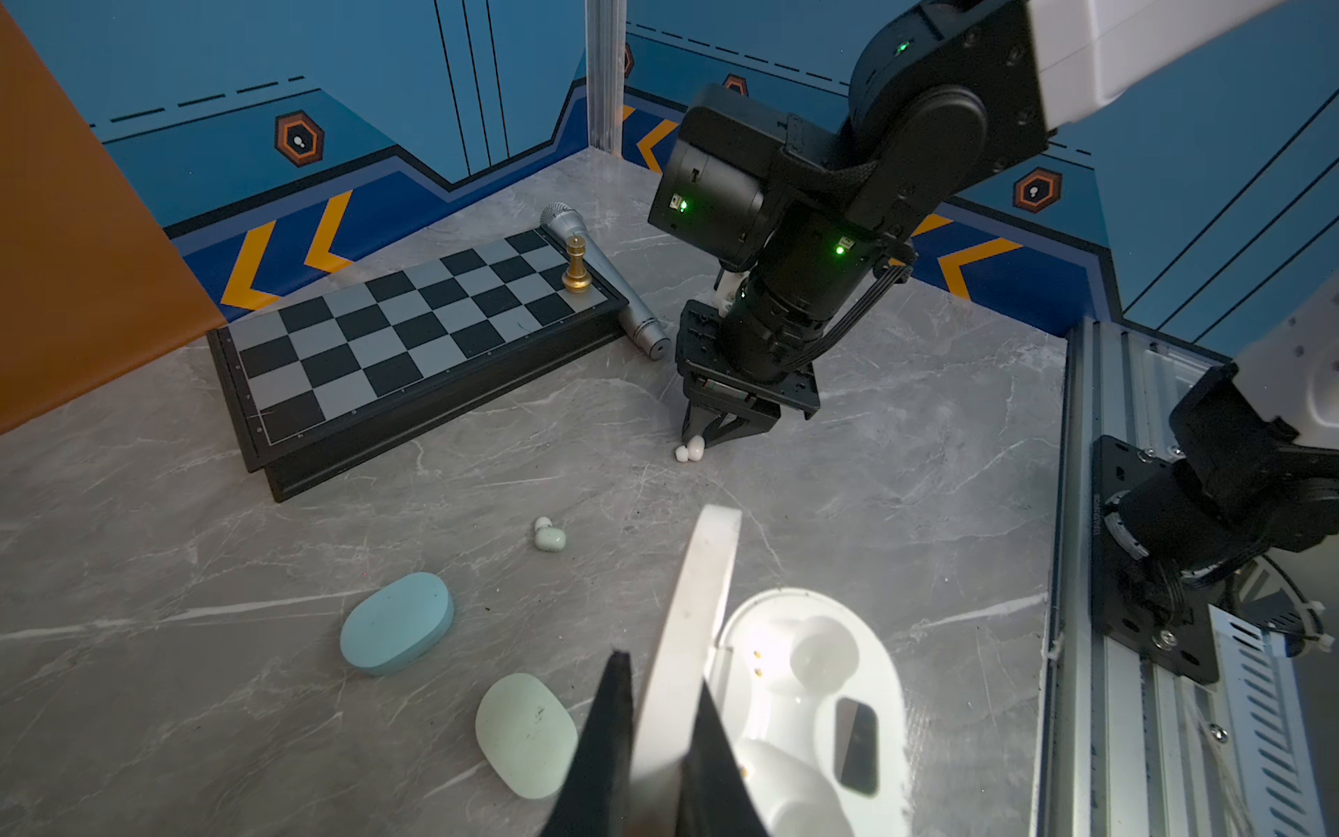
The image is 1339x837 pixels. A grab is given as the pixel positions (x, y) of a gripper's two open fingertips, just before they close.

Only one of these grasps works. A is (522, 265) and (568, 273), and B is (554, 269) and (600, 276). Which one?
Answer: B

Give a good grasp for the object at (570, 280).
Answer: [[548, 273], [606, 270]]

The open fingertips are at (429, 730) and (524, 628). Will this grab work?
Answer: No

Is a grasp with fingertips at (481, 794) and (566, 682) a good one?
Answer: Yes

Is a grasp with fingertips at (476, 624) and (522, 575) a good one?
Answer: No

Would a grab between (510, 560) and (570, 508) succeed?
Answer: Yes

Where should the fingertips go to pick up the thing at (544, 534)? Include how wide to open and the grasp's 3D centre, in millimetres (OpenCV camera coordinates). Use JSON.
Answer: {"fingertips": [[527, 561], [568, 522]], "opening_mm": 38, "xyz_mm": [-75, 87, 335]}

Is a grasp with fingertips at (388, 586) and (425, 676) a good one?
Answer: Yes

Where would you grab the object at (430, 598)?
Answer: [[336, 701], [463, 568]]

